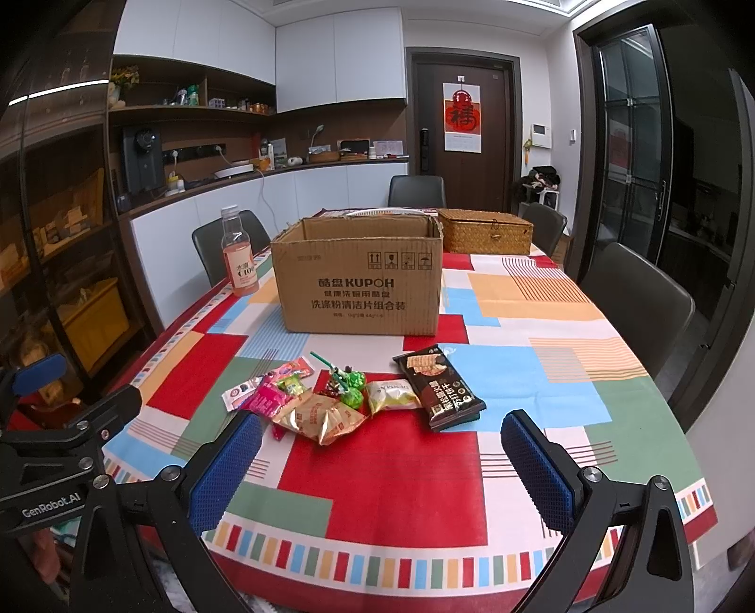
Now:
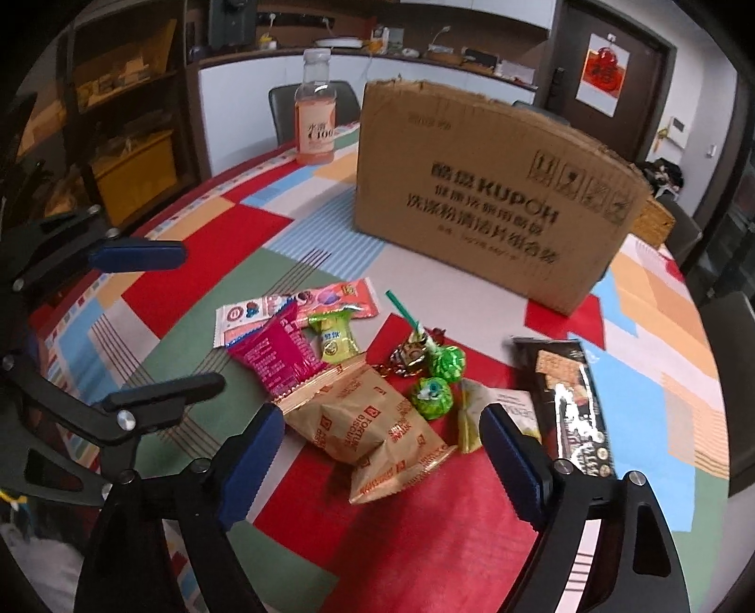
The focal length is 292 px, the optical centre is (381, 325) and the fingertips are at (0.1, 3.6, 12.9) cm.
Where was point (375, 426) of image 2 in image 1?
[321, 409]
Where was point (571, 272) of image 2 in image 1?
[418, 310]
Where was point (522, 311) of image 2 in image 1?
[401, 344]
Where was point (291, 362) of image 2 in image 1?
[275, 400]
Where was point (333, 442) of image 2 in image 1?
[305, 424]
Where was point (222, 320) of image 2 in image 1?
[227, 398]
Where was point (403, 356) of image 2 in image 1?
[332, 384]
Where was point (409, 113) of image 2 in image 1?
[297, 256]
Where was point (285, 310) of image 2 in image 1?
[263, 381]
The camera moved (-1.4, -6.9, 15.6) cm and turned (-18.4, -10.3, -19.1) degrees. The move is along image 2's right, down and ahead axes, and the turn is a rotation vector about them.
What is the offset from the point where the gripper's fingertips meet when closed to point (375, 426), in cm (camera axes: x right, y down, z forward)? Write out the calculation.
In image 1: (321, 409)
Lens distortion: small
With the camera's turn undone = (321, 409) rotated by (18.4, 10.3, 19.1) degrees = (367, 299)
Parallax in y = 299 - 426 = -127 px
Pixels from centre = 299 - 325 = -26 px
Depth = (focal length * move down - pixels from centre * move ahead) / parallax = (292 * (-6.9) - (-26) * 15.6) / (-127) = (-2014.8 - (-405.6)) / (-127) = -1609.2 / (-127) = 12.7 cm
Right of the camera ~ -0.3 cm
Down from the camera ~ 4.6 cm
From the fingertips = (right, down, depth) - fingertips = (-0.3, 4.6, 12.7) - (0.1, 3.6, 12.9) = (-0.4, 1.0, -0.2) cm
Between the fingers? yes
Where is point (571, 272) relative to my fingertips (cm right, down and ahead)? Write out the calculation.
In image 1: (418, 310)
Lens distortion: too large to triangulate
Depth ~ 20.1 cm
Right of the camera ~ 15.7 cm
Down from the camera ~ -4.3 cm
From the fingertips = (right, down, depth) - fingertips = (15.7, -4.3, 20.1) - (0.1, 3.6, 12.9) = (15.6, -7.9, 7.2) cm
Between the fingers? no
